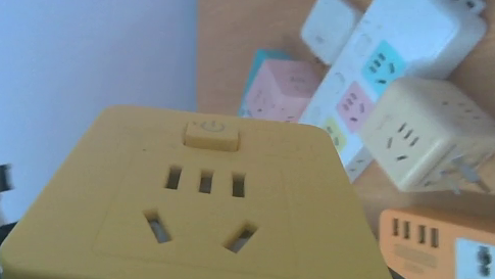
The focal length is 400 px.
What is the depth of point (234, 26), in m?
0.624
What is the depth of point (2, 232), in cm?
29.7
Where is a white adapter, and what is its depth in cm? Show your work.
Position in the image: (427, 133)
Endpoints: (381, 99), (484, 185)
Size in the image = sqrt((484 - 381)^2 + (185 - 99)^2) = 134 px
True size ≈ 8.4 cm
Distance = focal length * true size / size in the image = 400 * 8.4 / 134 = 25.1 cm
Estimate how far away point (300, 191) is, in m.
0.081
